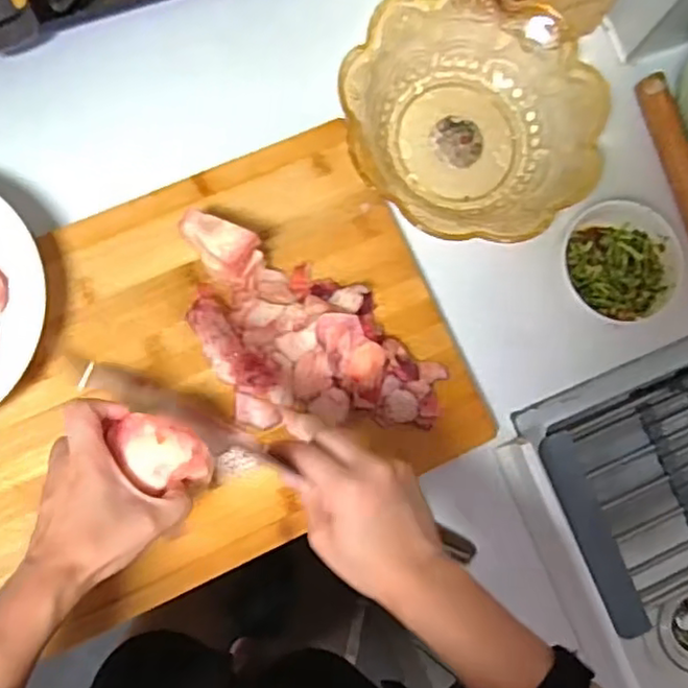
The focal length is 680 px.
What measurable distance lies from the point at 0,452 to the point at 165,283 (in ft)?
0.608

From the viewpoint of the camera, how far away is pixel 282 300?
0.554 m

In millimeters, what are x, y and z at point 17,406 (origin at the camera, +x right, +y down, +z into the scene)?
(-256, 50, 520)

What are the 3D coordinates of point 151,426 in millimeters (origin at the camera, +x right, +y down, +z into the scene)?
(-129, 56, 447)

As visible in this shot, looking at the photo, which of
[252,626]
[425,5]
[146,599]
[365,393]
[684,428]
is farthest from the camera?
[252,626]

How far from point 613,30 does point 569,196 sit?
0.181 metres

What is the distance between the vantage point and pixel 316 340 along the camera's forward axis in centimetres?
54.4

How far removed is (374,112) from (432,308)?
0.607 ft

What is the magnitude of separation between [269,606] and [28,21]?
96.9 cm

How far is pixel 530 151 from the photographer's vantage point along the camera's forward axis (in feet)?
2.141

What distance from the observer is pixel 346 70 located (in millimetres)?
588

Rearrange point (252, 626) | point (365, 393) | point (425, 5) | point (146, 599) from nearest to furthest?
1. point (146, 599)
2. point (365, 393)
3. point (425, 5)
4. point (252, 626)

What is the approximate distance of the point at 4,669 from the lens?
339mm

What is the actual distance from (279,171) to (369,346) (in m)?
0.170

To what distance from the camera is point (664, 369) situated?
0.660 meters

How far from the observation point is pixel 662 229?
2.015 feet

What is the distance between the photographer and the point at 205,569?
20.21 inches

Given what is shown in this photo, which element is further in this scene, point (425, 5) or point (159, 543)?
point (425, 5)

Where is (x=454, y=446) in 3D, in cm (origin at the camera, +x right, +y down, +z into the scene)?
(9.3, 8.9, 57.8)

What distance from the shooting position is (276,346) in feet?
1.785

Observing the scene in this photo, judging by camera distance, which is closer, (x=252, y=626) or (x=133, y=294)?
(x=133, y=294)

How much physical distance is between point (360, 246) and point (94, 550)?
0.333 metres

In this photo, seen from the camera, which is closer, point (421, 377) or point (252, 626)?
point (421, 377)
